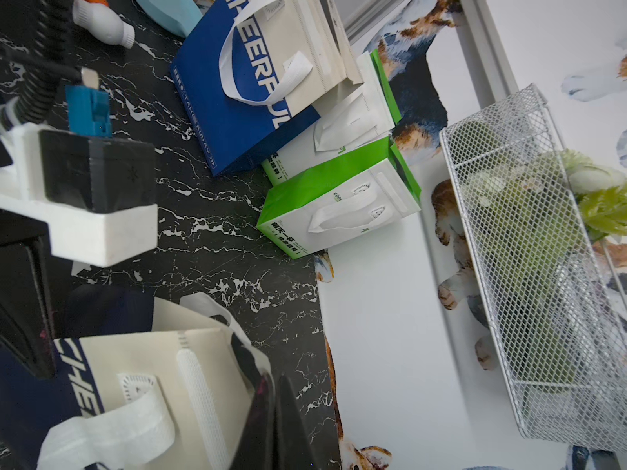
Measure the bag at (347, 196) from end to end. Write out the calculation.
Real span ≈ 26.6 cm
Endpoints: (261, 231), (409, 171)
Span in pixels = √((409 - 261)² + (231 - 171)²) = 160 px
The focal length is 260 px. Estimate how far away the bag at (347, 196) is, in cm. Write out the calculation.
Depth = focal length · real span / span in pixels = 260 · 26.6 / 160 = 43.2 cm
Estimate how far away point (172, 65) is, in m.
0.444
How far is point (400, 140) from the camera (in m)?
0.554
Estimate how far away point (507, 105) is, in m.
0.341
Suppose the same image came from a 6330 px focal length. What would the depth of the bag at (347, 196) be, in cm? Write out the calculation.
Depth = focal length · real span / span in pixels = 6330 · 26.6 / 160 = 1052.4 cm
